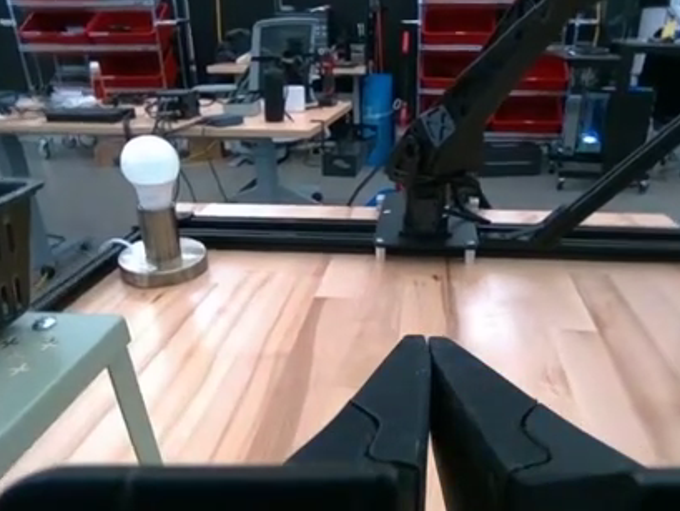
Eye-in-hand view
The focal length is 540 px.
Pick the nearer of the spot at (24, 182) and the spot at (162, 59). Tell me briefly.
Answer: Pretty sure it's the spot at (24, 182).
Need depth of the spot at (39, 305) from the camera. I need it in metres. Tell me briefly.
Answer: About 0.6 m from the camera.
Please give distance of the spot at (24, 182) from the spot at (39, 305). I need it in metres. Tell me briefly.
Answer: Around 0.4 m.
how far away is the spot at (358, 82) from the camera in this shot
I need it in metres. Tell me briefly.
Answer: The spot at (358, 82) sits about 3.6 m away.
how far between the spot at (358, 82) and the spot at (606, 110)
I need it in metres. Tell me briefly.
Answer: Around 1.6 m.
